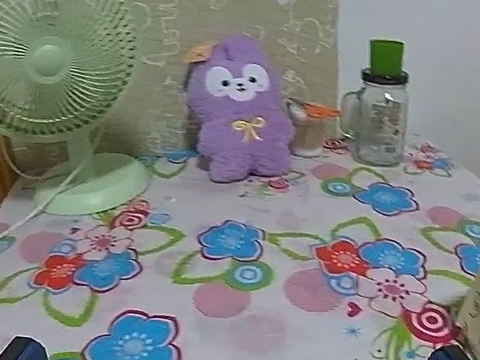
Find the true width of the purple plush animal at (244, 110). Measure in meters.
0.133 meters
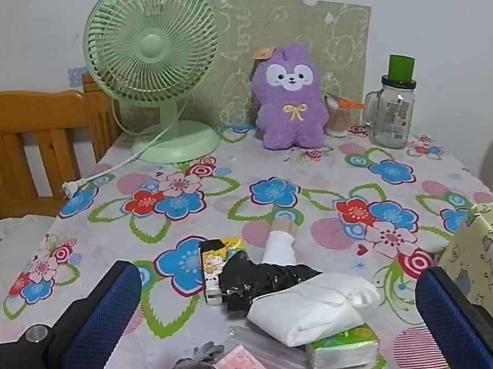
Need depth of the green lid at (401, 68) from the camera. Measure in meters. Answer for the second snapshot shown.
Roughly 0.591 meters from the viewpoint.
